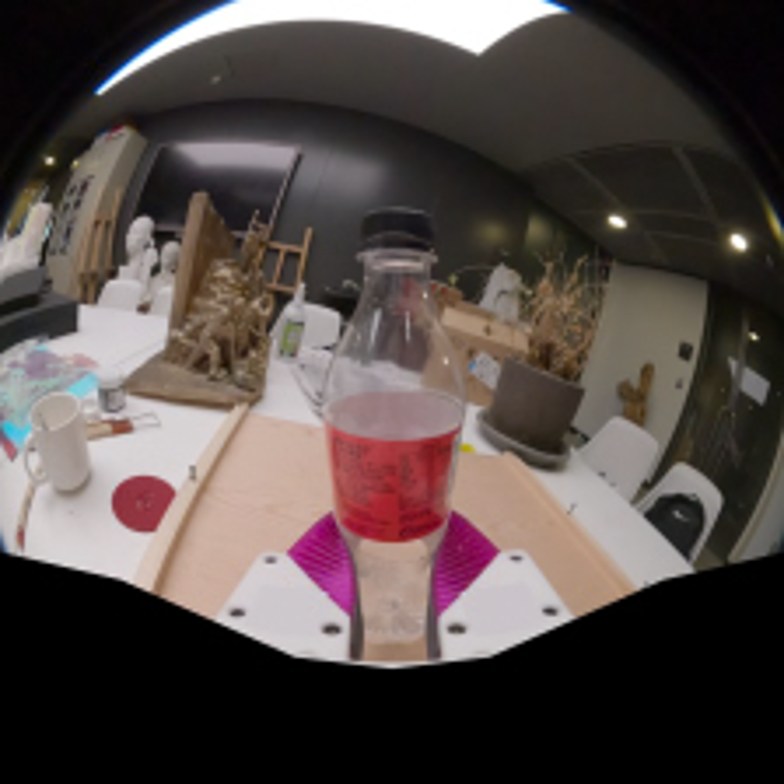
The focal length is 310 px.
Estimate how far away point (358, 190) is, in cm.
214.8
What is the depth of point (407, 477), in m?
0.093
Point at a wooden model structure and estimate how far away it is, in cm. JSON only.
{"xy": [215, 351], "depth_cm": 48.4}
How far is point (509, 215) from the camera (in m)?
2.579
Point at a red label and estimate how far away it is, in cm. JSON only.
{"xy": [386, 491], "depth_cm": 9.4}
